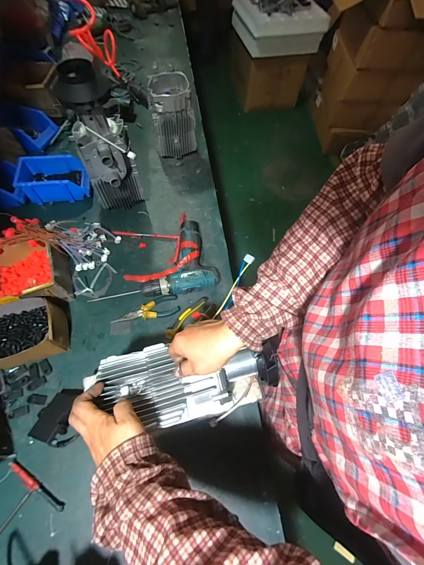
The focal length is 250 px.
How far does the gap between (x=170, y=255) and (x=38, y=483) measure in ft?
1.767

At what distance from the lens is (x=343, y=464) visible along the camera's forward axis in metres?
0.178

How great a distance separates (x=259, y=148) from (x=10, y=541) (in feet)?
8.075

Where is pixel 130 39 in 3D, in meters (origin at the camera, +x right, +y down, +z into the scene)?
(-0.402, -1.206, 1.249)

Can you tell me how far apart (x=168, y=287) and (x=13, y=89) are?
2.816 feet

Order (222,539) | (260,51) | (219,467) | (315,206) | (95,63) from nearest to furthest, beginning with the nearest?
(222,539) → (315,206) → (219,467) → (95,63) → (260,51)

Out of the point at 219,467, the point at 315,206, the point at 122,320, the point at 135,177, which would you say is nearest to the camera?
the point at 315,206

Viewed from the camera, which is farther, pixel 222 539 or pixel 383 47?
pixel 383 47

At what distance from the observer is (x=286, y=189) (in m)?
1.860

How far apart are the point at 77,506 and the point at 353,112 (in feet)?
7.910

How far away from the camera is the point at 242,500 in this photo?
467 millimetres

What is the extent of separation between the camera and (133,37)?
125.6 centimetres

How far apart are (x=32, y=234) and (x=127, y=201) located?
10.15 inches

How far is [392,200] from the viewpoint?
0.622 feet

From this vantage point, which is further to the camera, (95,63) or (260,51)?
(260,51)

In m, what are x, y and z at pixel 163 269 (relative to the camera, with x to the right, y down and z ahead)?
(-0.130, -0.035, 0.674)

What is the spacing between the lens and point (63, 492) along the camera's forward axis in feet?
1.495

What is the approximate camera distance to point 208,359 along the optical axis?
0.327 metres

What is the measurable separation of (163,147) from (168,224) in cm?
27.2

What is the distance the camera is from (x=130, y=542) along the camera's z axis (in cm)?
24.0

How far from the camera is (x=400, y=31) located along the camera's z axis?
1.314m

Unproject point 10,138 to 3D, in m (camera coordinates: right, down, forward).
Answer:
(-0.609, -0.435, 0.759)

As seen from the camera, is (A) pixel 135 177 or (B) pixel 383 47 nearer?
(A) pixel 135 177
